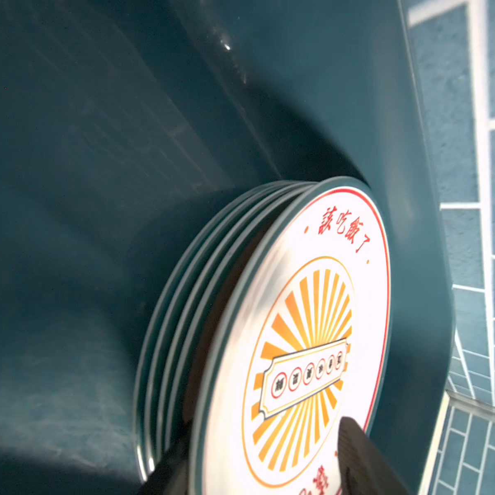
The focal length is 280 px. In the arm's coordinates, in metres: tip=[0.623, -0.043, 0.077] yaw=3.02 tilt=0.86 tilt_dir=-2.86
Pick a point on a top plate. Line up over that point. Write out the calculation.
Top plate: at (303, 334)
Spot straight below the gripper: (246, 418)
Error right in the image ≈ 0.049 m
Error up in the image ≈ 0.012 m
Image right, in the arm's axes = (cos(yaw), sin(yaw)) = (cos(3.02), sin(3.02)) = (-0.993, 0.121)
Image up, in the arm's axes = (-sin(yaw), cos(yaw)) = (-0.121, -0.993)
Move = error right × image right + error up × image up = 0.049 × (-0.993, 0.121) + 0.012 × (-0.121, -0.993) = (-0.050, -0.006) m
New position = tip + move = (0.623, -0.043) + (-0.050, -0.006) = (0.573, -0.049) m
Length of the move = √((-0.050)² + (-0.006)²) = 0.050 m
Already lined up (within 0.02 m)? 0.050 ≥ 0.02, so no
